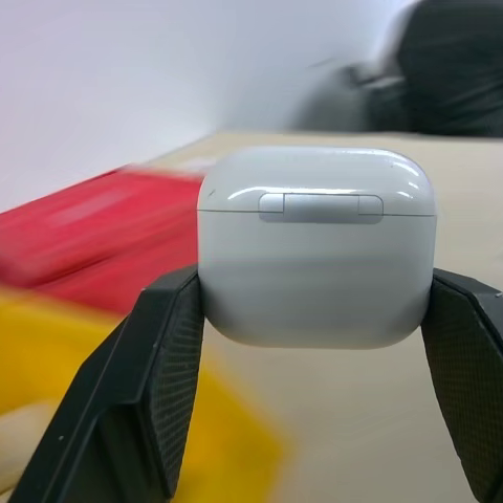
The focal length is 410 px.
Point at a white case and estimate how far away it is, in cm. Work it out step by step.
Location: (318, 246)
Edges: (198, 247), (434, 247)
Span in pixels = 434 − 198 = 236 px
Real span ≈ 5.0 cm
Distance = focal length × real span / span in pixels = 410 × 5.0 / 236 = 8.7 cm
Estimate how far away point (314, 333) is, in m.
0.09
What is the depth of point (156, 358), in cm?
6.4
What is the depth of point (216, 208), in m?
0.09
